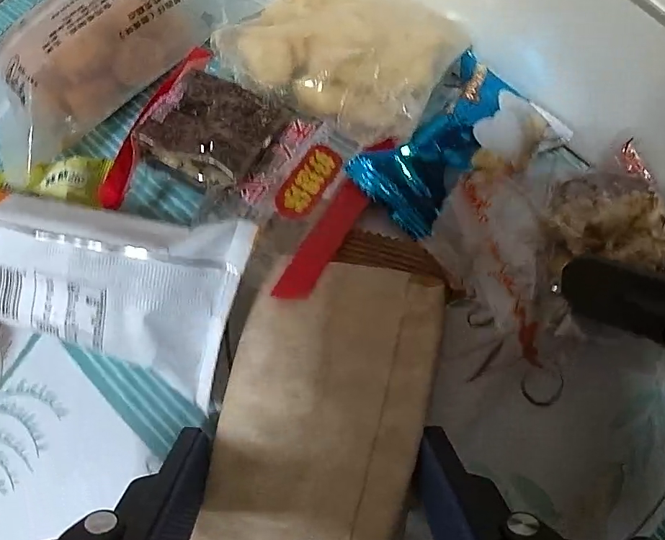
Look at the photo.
### Between the spot at pixel (431, 191) and the tan pack at (323, 451), which is at greater depth?
spot at pixel (431, 191)

### Which object, the spot at pixel (391, 30) or the spot at pixel (77, 500), has more distance to the camera?
spot at pixel (391, 30)

### How far from the tan pack at (323, 451) is the spot at pixel (77, 500) (cm)?
8.7

### Estimate the distance between the camera and the spot at pixel (439, 337). In cm, please.
11.7

### How far away from the viewer does the spot at pixel (297, 514) sit (cm)?
9.7

### Estimate depth: the spot at pixel (560, 6). In cm, please.
10.2

### Is the gap between the camera and the spot at pixel (612, 531) smaller than 7 cm? Write 1 for yes and 0 for no.
0

### Distance of the spot at pixel (439, 337) relative to the spot at pixel (612, 531) (cm)?
10.0

